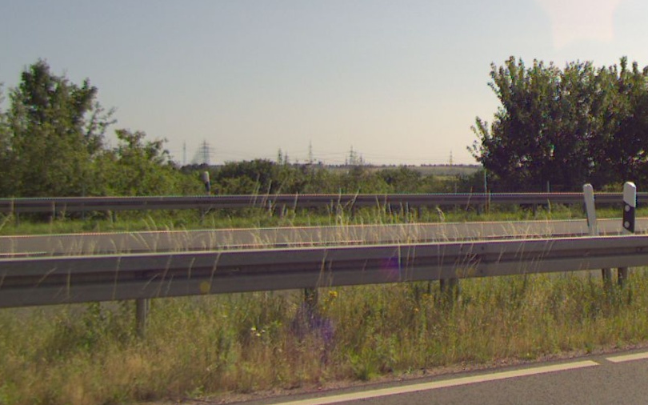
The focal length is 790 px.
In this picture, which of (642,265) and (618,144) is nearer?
(642,265)

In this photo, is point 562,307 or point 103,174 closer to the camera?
point 562,307

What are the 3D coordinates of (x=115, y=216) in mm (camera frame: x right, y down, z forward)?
(-4843, 283, 20207)

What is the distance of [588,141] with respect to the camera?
30.3m

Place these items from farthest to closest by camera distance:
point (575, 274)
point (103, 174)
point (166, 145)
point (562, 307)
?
point (166, 145) → point (103, 174) → point (575, 274) → point (562, 307)

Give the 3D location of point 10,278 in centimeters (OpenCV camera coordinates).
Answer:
(-199, 46, 566)

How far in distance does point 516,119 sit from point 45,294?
2382cm

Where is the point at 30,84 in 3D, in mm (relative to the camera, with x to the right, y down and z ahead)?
(-7990, -3214, 23809)

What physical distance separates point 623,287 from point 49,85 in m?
19.9

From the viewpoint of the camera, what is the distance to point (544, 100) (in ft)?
98.4

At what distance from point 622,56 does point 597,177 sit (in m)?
5.11

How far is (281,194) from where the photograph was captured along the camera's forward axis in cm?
2090

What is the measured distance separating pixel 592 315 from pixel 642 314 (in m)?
0.47

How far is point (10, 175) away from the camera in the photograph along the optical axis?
2226cm

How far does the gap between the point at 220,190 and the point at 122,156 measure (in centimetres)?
572

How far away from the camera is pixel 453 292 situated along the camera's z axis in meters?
6.89

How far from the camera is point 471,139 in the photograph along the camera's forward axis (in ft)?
96.7

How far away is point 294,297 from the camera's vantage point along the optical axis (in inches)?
260

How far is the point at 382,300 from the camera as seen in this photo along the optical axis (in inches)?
264

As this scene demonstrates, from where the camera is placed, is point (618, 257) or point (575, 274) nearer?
point (618, 257)

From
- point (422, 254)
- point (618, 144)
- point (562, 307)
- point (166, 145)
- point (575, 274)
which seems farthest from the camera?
point (618, 144)

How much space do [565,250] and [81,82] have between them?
20.1m

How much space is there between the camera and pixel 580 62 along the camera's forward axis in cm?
2811
